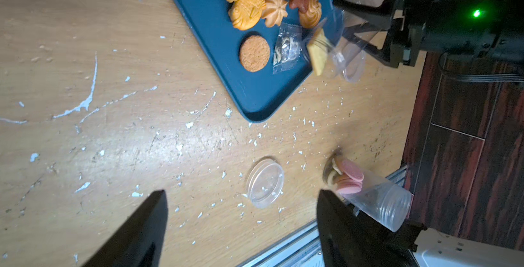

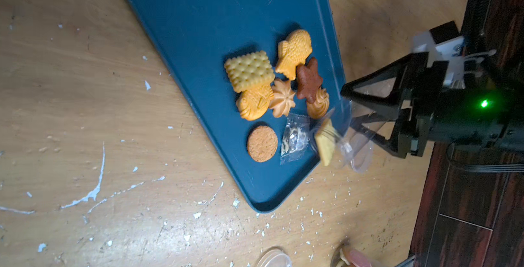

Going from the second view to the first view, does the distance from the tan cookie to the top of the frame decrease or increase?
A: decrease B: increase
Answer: A
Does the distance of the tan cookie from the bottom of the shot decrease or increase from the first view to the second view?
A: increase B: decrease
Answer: B
